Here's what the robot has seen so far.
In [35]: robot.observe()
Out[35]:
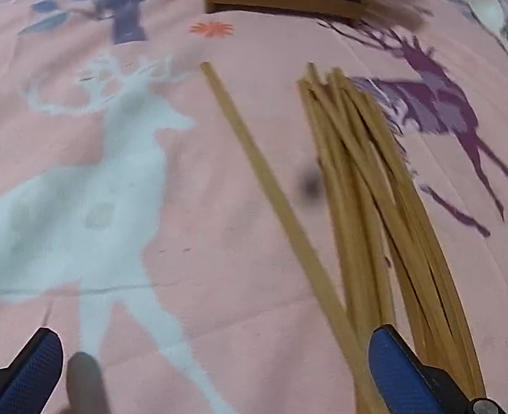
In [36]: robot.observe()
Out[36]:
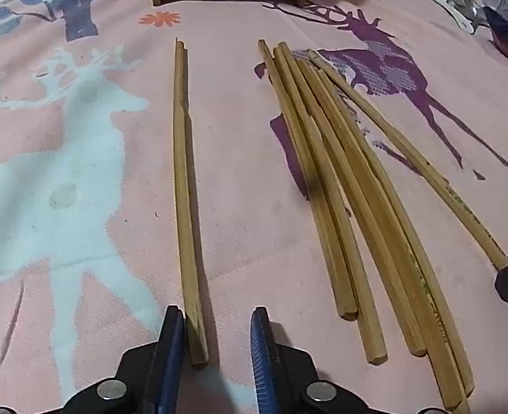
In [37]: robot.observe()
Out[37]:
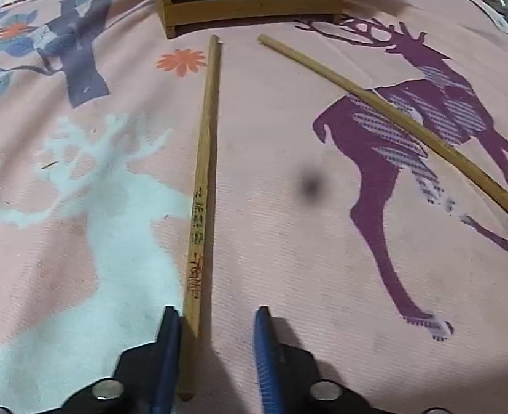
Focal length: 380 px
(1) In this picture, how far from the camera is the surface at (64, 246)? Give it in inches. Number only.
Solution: 5.3
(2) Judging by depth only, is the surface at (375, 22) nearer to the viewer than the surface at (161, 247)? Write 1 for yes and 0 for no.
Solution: 0
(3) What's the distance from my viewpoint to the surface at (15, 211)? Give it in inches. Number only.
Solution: 5.6
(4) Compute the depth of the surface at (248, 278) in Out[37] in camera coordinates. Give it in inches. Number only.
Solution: 5.3
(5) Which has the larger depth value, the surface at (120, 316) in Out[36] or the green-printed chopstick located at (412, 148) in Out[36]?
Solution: green-printed chopstick located at (412, 148) in Out[36]
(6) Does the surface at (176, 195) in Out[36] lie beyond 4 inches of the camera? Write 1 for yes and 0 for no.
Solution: 1
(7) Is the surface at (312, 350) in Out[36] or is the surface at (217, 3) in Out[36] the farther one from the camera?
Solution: surface at (217, 3) in Out[36]
